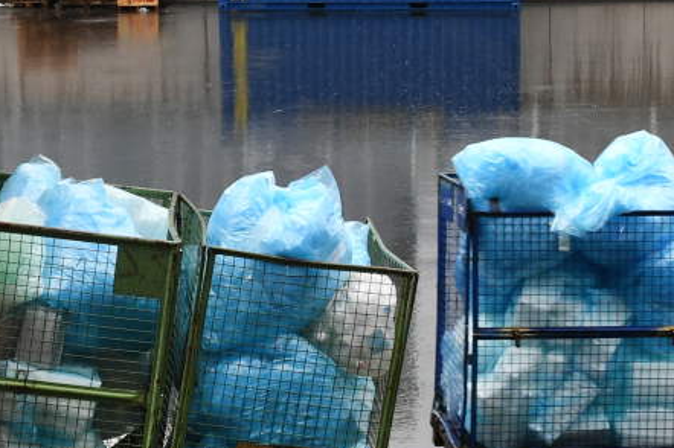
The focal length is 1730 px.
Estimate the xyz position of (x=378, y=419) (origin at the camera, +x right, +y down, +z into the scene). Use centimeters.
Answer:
(14, 67, 595)

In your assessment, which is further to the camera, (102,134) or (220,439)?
(102,134)

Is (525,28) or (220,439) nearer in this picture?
(220,439)

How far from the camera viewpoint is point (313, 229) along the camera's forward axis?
5.95 meters

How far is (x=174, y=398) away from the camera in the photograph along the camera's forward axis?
6091 mm

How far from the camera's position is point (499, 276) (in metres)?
7.18

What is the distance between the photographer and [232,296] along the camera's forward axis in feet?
19.3

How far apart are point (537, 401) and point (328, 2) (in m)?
26.8

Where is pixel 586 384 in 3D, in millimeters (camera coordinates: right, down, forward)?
(1046, 677, 7230)

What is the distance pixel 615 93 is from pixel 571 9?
13.6 metres

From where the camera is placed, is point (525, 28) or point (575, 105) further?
point (525, 28)

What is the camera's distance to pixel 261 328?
19.4 feet

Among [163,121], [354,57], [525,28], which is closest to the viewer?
[163,121]

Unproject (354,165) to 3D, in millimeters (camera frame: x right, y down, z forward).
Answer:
(158, -528, 15583)

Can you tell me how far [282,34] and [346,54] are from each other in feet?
11.9

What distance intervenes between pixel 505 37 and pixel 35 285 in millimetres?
23108

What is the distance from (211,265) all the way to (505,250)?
5.64 ft

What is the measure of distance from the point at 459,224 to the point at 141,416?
82.2 inches

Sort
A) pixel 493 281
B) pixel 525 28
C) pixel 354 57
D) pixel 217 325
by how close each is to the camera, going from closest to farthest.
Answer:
pixel 217 325, pixel 493 281, pixel 354 57, pixel 525 28

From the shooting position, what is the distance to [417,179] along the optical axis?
14.9m

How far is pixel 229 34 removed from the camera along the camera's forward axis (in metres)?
29.1

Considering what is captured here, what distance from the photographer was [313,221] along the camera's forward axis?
5948 mm

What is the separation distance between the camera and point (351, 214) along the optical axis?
13236 millimetres
